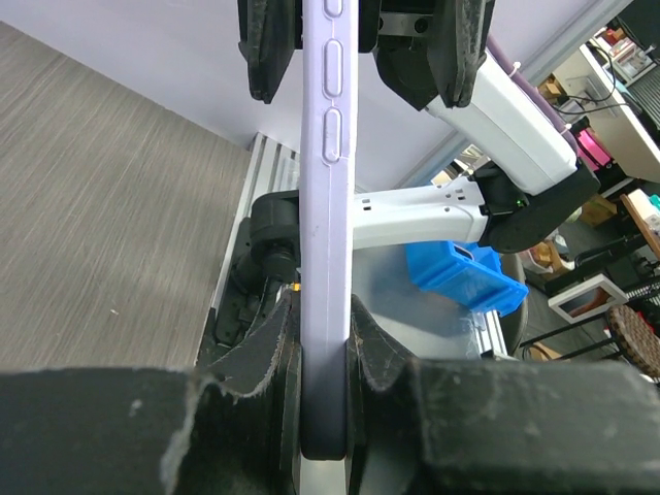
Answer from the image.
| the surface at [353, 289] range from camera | 651 millimetres. |
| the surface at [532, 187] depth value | 393 millimetres. |
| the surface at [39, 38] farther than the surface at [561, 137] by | 192 millimetres. |
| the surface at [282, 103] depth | 690 millimetres. |
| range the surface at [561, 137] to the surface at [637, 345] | 2047 millimetres. |
